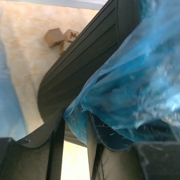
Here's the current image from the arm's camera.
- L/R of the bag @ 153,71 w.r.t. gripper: right
